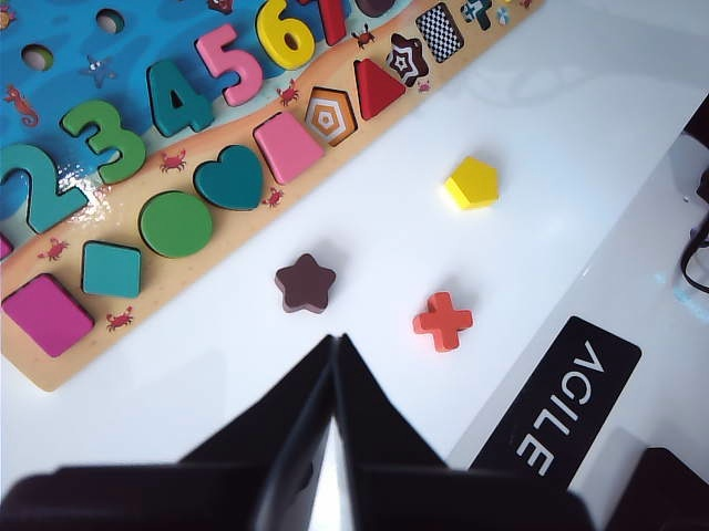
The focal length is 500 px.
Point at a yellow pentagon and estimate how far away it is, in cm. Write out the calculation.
Position in the image: (471, 185)
Edge pixels: (457, 168), (492, 202)
Span in the image = sqrt((492 - 457)^2 + (202 - 168)^2) = 49 px
True span ≈ 3.2 cm
Distance from the camera = focal length * true span / span in the image = 500 * 3.2 / 49 = 32.7 cm
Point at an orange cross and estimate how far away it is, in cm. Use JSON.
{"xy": [441, 321], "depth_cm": 29.1}
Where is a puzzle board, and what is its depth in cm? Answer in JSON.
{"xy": [82, 299], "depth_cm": 24.0}
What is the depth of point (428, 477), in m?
0.06
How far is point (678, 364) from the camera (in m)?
0.39
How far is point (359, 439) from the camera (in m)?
0.09
